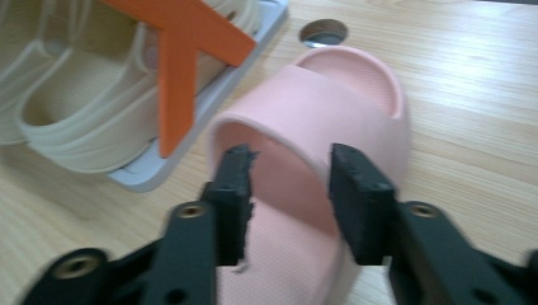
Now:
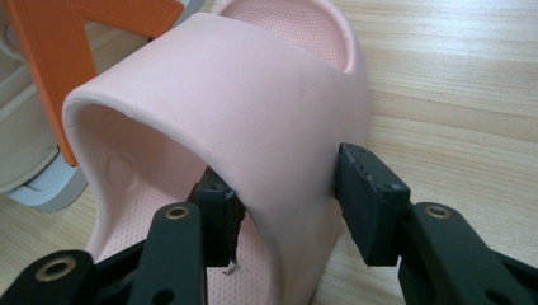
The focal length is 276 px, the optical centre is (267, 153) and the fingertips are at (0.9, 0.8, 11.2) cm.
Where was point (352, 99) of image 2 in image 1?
[397, 135]
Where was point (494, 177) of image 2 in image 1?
[497, 204]
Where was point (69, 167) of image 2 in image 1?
[159, 158]
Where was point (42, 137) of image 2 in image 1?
[143, 132]
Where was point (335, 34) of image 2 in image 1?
[386, 88]
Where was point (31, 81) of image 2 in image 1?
[148, 89]
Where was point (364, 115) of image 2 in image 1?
[405, 149]
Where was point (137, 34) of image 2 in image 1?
[220, 61]
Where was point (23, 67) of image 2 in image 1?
[146, 78]
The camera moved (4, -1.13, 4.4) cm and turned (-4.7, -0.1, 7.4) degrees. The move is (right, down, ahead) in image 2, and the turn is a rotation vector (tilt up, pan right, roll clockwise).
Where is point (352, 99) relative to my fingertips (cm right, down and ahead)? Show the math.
Same point in image 1: (397, 135)
Lens distortion: small
With the camera's turn undone = (397, 135) rotated by (4.7, 0.1, -7.4) degrees = (394, 95)
Shift in x = 394 - 352 = 42 px
Pixels from centre = 394 - 267 = 127 px
Depth = (focal length * move right - pixels from centre * move ahead) / shift = (276 * 4 - 127 * 4.4) / 42 = (1104 - 558.8) / 42 = 545.2 / 42 = 13.0 cm
Right of the camera = (x - centre x) * depth / focal length = (352 - 267) * 13.0 / 276 = 4.0 cm
Down from the camera = (y - centre y) * depth / focal length = (99 - 153) * 13.0 / 276 = -2.5 cm
From the fingertips = (right, down, depth) - fingertips = (4.0, -2.5, 13.0) - (0.9, 0.8, 11.2) = (3.1, -3.3, 1.8) cm
Between the fingers? no
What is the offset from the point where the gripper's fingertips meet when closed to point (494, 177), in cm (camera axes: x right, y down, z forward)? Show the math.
Same point in image 1: (497, 204)
Lens distortion: small
With the camera's turn undone = (497, 204) rotated by (4.7, 0.1, -7.4) degrees = (499, 151)
Shift in y = 151 - 177 = -26 px
Pixels from centre = 151 - 153 = -2 px
Depth = (focal length * move down - pixels from centre * move ahead) / shift = (276 * (-1.13) - (-2) * 4.4) / (-26) = (-311.88 - (-8.8)) / (-26) = -303.08 / (-26) = 11.7 cm
Right of the camera = (x - centre x) * depth / focal length = (494 - 267) * 11.7 / 276 = 9.6 cm
Down from the camera = (y - centre y) * depth / focal length = (177 - 153) * 11.7 / 276 = 1.0 cm
From the fingertips = (right, down, depth) - fingertips = (9.6, 1.0, 11.7) - (0.9, 0.8, 11.2) = (8.7, 0.2, 0.5) cm
Between the fingers? no
